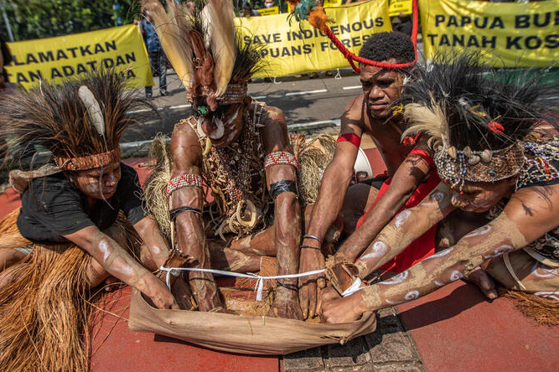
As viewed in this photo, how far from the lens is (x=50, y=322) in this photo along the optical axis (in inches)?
85.2

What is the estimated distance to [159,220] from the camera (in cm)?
295

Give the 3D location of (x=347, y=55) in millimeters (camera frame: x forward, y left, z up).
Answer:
(2297, -416, 797)

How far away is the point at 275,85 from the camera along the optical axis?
31.4 ft

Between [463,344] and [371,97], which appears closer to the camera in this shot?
[463,344]

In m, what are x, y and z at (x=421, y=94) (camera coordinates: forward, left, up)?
(1.83, -0.70, 0.45)

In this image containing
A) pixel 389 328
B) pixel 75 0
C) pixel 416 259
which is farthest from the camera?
pixel 75 0

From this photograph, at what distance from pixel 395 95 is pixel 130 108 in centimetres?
167

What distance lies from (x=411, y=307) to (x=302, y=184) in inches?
50.9

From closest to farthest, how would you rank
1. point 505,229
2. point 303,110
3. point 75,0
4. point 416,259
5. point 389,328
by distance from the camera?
point 505,229 < point 389,328 < point 416,259 < point 303,110 < point 75,0

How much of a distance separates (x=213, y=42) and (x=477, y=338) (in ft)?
6.55

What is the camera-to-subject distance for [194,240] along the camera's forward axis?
7.29 ft

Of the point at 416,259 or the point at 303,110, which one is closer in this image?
the point at 416,259

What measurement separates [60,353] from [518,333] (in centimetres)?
231

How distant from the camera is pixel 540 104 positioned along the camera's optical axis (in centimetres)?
167

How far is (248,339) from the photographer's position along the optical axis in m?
1.76

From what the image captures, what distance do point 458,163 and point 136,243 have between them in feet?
7.29

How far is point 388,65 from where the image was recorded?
2.21 meters

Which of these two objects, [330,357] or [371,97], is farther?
[371,97]

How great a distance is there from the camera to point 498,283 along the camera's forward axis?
2190 mm

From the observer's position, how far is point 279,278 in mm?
2047

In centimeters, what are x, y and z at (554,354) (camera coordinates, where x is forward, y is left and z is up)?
(174, -128, -79)

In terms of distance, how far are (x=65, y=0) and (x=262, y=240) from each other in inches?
1093
